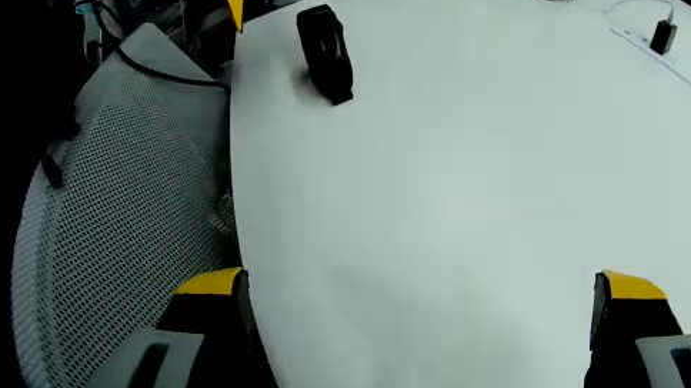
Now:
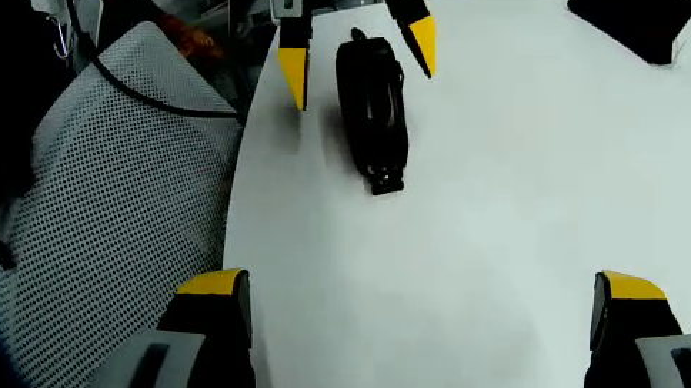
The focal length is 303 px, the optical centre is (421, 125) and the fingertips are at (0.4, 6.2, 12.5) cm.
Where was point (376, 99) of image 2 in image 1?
[326, 37]
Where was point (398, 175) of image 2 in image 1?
[349, 90]
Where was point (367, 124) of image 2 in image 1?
[322, 55]
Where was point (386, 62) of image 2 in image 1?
[328, 17]
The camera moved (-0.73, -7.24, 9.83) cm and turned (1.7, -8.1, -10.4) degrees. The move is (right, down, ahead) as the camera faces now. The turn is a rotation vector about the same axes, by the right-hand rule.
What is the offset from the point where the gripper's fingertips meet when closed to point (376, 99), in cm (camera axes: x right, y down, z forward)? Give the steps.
Same point in image 1: (326, 37)
Lens distortion: too large to triangulate
Estimated depth: about 21.6 cm
Right of the camera = (x - centre x) * depth / focal length = (376 - 421) * 21.6 / 303 = -3.2 cm
Down from the camera = (y - centre y) * depth / focal length = (99 - 125) * 21.6 / 303 = -1.9 cm
Offset = (right, down, depth) - fingertips = (-3.2, -1.9, 21.6) - (0.4, 6.2, 12.5) = (-3.6, -8.1, 9.1) cm
Is that point where the fingertips would close? no
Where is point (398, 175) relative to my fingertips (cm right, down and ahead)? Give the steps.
Same point in image 1: (349, 90)
Lens distortion: small
Without the rotation = (349, 90) rotated by (-1.7, 8.1, 10.4) degrees = (399, 91)
Parallax in y = 91 - 175 = -84 px
Pixels from centre = 91 - 125 = -34 px
Depth = (focal length * move down - pixels from centre * move ahead) / parallax = (303 * (-7.24) - (-34) * 9.83) / (-84) = (-2193.72 - (-334.22)) / (-84) = -1859.5 / (-84) = 22.1 cm
Right of the camera = (x - centre x) * depth / focal length = (398 - 421) * 22.1 / 303 = -1.7 cm
Down from the camera = (y - centre y) * depth / focal length = (175 - 125) * 22.1 / 303 = 3.6 cm
Offset = (right, down, depth) - fingertips = (-1.7, 3.6, 22.1) - (0.4, 6.2, 12.5) = (-2.1, -2.6, 9.6) cm
Is that point where the fingertips would close? no
